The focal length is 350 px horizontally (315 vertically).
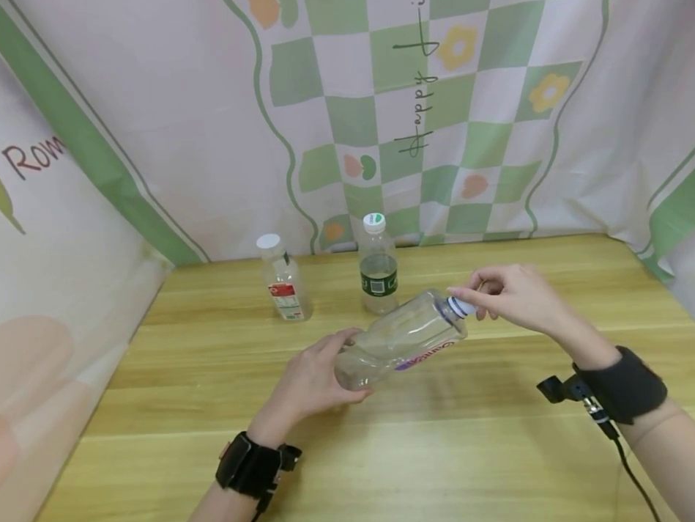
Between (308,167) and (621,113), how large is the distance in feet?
1.754

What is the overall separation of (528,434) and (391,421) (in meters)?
0.191

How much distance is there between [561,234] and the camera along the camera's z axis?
2.484 feet

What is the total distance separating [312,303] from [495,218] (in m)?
0.420

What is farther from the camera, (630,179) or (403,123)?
(630,179)

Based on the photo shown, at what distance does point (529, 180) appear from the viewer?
2.141 ft

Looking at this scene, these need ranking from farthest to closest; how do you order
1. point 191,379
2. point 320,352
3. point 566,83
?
1. point 191,379
2. point 566,83
3. point 320,352

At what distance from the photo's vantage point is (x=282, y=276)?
1.965 ft

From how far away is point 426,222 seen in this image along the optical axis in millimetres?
749

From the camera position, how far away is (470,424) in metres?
0.491

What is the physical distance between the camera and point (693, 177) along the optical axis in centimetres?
52.9

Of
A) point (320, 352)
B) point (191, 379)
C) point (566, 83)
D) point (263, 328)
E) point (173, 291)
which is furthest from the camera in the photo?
point (173, 291)

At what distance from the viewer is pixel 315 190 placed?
0.682m

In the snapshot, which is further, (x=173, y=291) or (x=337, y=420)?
(x=173, y=291)

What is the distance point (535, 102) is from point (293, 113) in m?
0.379

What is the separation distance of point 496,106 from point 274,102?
35.1 centimetres

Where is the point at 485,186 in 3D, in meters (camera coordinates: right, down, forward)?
(0.261, -0.158, 0.652)

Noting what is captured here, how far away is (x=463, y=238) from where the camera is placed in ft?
2.541

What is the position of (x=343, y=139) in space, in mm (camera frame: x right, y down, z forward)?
(-6, -231, 600)

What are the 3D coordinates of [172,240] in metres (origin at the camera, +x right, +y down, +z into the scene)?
(-0.369, -0.048, 0.755)

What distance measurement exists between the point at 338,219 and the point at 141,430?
52.2cm

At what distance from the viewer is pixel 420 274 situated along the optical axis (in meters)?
0.729

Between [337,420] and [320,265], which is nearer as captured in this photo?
[337,420]
